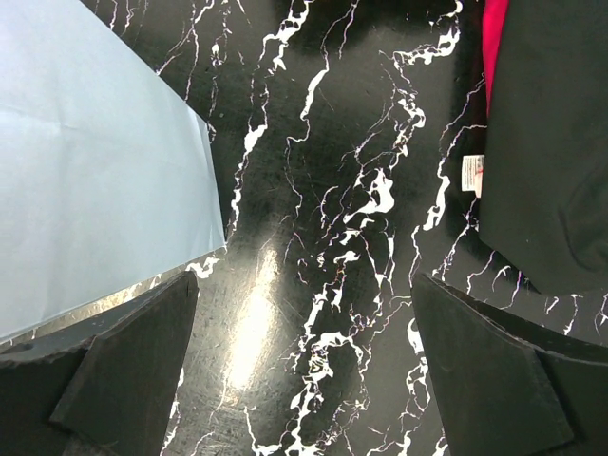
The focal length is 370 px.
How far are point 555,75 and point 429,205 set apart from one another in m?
0.136

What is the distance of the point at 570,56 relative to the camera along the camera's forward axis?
279mm

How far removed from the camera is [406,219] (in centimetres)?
34.0

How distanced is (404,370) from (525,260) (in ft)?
0.477

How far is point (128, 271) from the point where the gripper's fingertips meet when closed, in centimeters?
7.1

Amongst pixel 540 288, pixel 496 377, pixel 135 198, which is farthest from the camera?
pixel 540 288

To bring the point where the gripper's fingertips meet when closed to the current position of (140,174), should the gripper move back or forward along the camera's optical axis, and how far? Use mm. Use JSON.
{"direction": "forward", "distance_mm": 20}

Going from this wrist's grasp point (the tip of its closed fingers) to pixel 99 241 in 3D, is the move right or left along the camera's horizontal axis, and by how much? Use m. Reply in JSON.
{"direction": "left", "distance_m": 0.071}

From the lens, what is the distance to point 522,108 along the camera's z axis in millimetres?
284

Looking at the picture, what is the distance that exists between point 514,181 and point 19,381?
31.7cm

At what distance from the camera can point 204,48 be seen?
0.326 meters

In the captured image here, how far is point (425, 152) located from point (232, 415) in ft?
0.990

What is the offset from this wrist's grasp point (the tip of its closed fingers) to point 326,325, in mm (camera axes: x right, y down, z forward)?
(19, 67, 194)

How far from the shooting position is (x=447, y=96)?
335mm

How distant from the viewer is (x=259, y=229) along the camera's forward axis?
13.25 inches

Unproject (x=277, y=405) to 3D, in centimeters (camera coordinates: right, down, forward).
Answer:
(-2.8, 16.2, 34.7)

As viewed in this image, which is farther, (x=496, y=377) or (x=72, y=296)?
(x=72, y=296)

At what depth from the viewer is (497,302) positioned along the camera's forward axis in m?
0.347

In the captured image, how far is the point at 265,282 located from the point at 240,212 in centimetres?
6.8

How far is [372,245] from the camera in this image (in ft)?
1.117

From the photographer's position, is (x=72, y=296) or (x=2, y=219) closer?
(x=2, y=219)

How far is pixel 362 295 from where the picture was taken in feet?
1.125

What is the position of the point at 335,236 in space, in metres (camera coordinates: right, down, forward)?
(0.025, 0.004, 0.339)

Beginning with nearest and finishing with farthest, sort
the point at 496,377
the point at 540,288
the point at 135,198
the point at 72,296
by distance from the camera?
the point at 496,377
the point at 72,296
the point at 135,198
the point at 540,288

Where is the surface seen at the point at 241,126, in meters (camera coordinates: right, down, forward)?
(-0.059, -0.094, 0.331)

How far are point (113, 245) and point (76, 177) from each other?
2.9 cm

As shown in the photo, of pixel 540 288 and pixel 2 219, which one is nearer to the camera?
pixel 2 219
